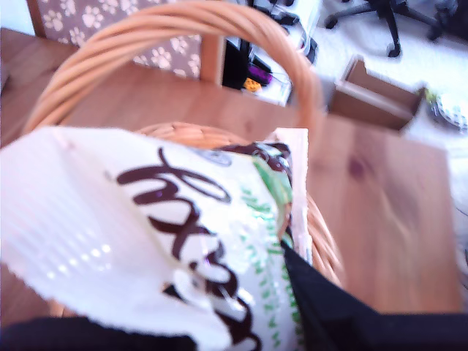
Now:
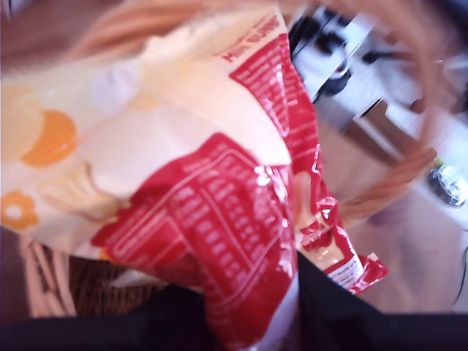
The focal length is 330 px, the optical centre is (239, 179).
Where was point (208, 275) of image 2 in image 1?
moved
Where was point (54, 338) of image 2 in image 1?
on the gripper
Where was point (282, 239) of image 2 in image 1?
moved
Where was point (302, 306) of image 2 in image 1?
on the gripper
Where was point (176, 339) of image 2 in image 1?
on the gripper
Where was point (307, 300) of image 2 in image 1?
on the gripper
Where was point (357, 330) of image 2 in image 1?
on the gripper
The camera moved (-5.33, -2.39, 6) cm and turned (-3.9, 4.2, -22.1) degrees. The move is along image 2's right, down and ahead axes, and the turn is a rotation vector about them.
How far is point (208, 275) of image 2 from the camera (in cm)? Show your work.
Match in image 1: it moved, so can't triangulate
Estimated depth ≈ 8.4 cm
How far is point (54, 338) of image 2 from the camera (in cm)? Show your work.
Match in image 1: it moves with the camera, so can't triangulate
Estimated depth ≈ 5.4 cm
